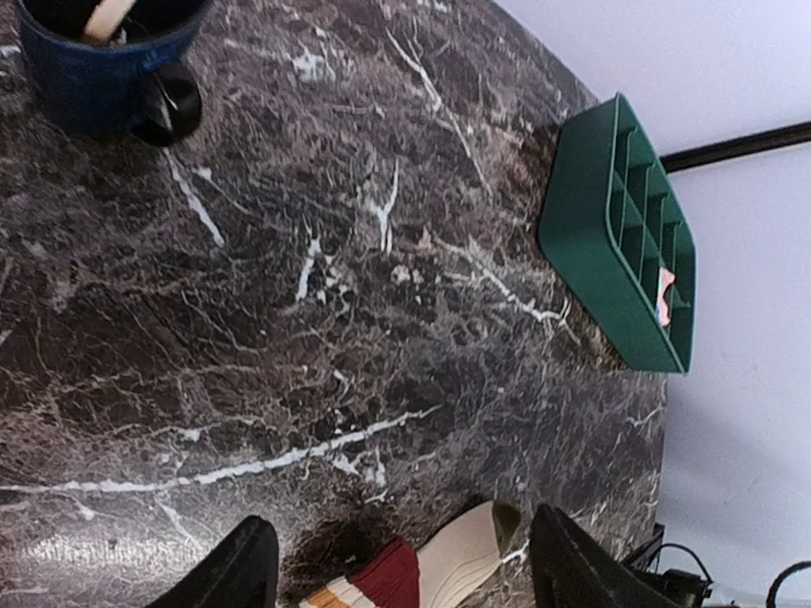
### Would cropping away the left half of the photo leave the blue cup in it?
No

### Placing cropped thumbnails of the blue cup and the sock at 463,556 side by side in their original left-to-right order, which would be at the right end, the blue cup or the sock at 463,556?
The sock

### With a dark bar growing down from the image's top, would the sock at 463,556 stay uncovered longer than the blue cup?
Yes

